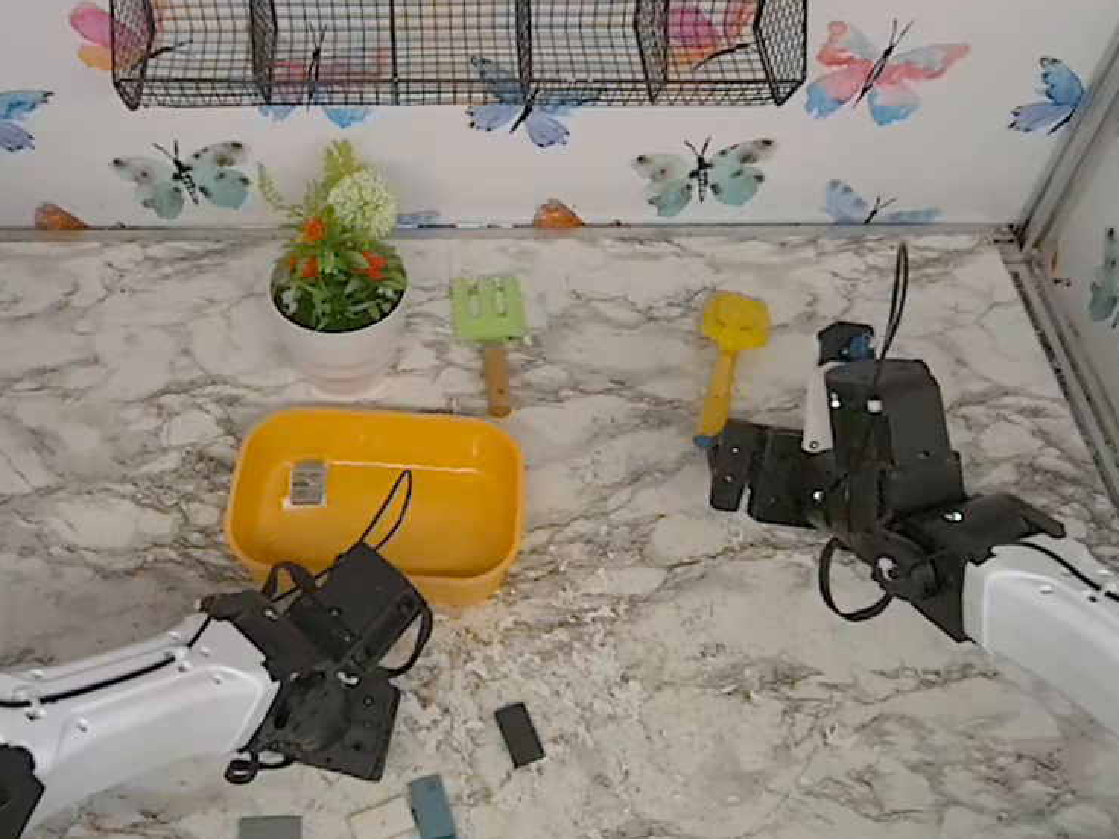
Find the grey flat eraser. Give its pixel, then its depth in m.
(251, 832), 0.843 m
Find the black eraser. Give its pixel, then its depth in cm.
(513, 719), 89.3 cm
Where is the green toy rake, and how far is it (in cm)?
(494, 315), 116.5 cm
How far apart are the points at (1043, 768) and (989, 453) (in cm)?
29.4
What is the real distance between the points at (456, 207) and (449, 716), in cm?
57.0
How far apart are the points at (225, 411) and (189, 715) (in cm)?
54.7
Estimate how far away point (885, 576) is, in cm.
65.8
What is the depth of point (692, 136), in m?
1.194
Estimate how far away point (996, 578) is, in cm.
59.7
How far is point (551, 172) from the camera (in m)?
1.218
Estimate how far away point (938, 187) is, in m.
1.233
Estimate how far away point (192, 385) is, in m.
1.112
